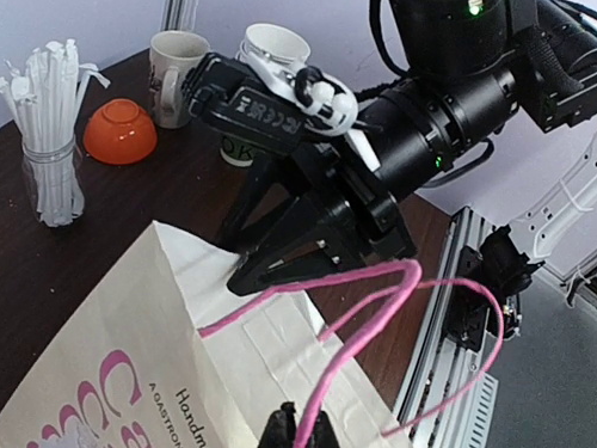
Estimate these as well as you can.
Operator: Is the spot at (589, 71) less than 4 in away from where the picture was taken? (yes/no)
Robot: No
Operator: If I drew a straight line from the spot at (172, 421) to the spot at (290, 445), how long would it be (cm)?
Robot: ~8.5 cm
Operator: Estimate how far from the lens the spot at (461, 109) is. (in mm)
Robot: Roughly 199 mm from the viewpoint.
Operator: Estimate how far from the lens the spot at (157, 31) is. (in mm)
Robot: The camera is 758 mm from the spot at (157, 31).
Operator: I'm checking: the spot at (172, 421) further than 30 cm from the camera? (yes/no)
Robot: No
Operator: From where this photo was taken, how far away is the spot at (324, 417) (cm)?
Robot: Somewhere near 8.5 cm.
